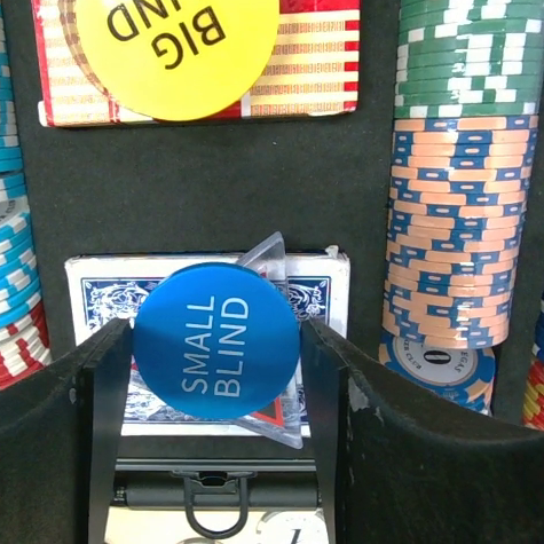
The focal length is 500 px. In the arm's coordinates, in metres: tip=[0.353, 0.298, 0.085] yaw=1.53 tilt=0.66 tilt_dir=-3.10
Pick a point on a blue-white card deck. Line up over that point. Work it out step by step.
Blue-white card deck: at (104, 294)
Where the gripper would land: (215, 327)
Error right in the picture ≈ -0.037 m
Error up in the picture ≈ 0.006 m
Picture right, in the arm's axes = (cos(yaw), sin(yaw)) = (cos(1.53), sin(1.53)) = (0.041, 0.999)
Picture up, in the arm's axes = (-sin(yaw), cos(yaw)) = (-0.999, 0.041)
Move = error right × picture right + error up × picture up = -0.037 × (0.041, 0.999) + 0.006 × (-0.999, 0.041) = (-0.008, -0.037) m
New position = tip + move = (0.353, 0.298) + (-0.008, -0.037) = (0.345, 0.261) m
Distance to move = √((-0.008)² + (-0.037)²) = 0.038 m
Lined up already (within 0.02 m)? 0.038 ≥ 0.02, so no
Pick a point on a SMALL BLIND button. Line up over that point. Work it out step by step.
SMALL BLIND button: at (217, 355)
Where the gripper would land: (215, 327)
Error right in the picture ≈ 0.000 m
Error up in the picture ≈ -0.007 m
Picture right, in the arm's axes = (cos(yaw), sin(yaw)) = (cos(1.53), sin(1.53)) = (0.041, 0.999)
Picture up, in the arm's axes = (-sin(yaw), cos(yaw)) = (-0.999, 0.041)
Move = error right × picture right + error up × picture up = 0.000 × (0.041, 0.999) + (-0.007) × (-0.999, 0.041) = (0.007, 0.000) m
New position = tip + move = (0.353, 0.298) + (0.007, 0.000) = (0.360, 0.298) m
Distance to move = √(0.007² + 0.000²) = 0.007 m
Lined up already (within 0.02 m)? 0.007 < 0.02, so yes
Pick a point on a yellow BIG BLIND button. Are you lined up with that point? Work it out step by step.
Yellow BIG BLIND button: at (175, 40)
Where the gripper would land: (215, 327)
Error right in the picture ≈ -0.009 m
Error up in the picture ≈ 0.078 m
Picture right, in the arm's axes = (cos(yaw), sin(yaw)) = (cos(1.53), sin(1.53)) = (0.041, 0.999)
Picture up, in the arm's axes = (-sin(yaw), cos(yaw)) = (-0.999, 0.041)
Move = error right × picture right + error up × picture up = -0.009 × (0.041, 0.999) + 0.078 × (-0.999, 0.041) = (-0.078, -0.006) m
New position = tip + move = (0.353, 0.298) + (-0.078, -0.006) = (0.275, 0.292) m
Distance to move = √((-0.078)² + (-0.006)²) = 0.078 m
Lined up (within 0.02 m)? 0.078 ≥ 0.02, so no
